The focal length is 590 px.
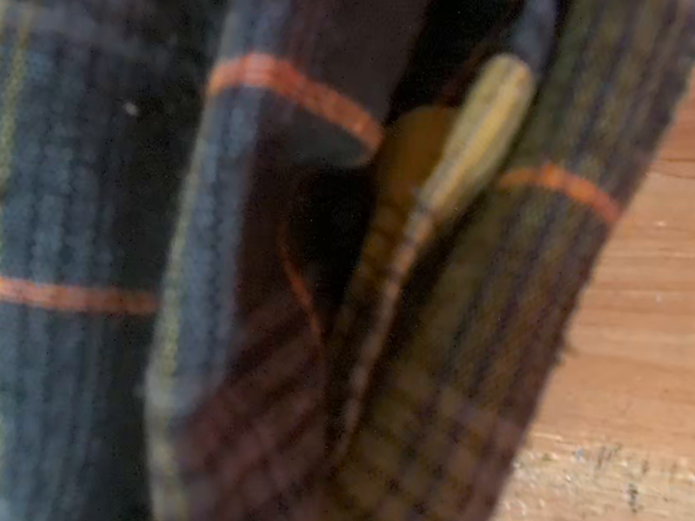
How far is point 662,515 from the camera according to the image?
21.8 cm

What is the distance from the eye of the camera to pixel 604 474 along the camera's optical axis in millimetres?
217

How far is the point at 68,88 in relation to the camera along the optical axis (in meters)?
0.049

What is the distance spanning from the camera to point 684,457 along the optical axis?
216mm

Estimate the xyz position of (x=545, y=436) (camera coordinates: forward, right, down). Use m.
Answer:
(0.217, 0.066, 0.056)

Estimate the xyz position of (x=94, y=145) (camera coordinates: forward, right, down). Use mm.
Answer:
(51, -24, -10)

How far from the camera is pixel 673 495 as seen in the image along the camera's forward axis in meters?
0.217

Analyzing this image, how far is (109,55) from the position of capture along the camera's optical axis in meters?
0.051

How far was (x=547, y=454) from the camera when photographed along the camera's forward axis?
0.712ft

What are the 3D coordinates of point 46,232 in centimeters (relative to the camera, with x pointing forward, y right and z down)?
(5.1, -2.8, -0.2)

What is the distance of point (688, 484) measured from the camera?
0.712 feet

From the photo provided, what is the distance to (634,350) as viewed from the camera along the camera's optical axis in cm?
21.4
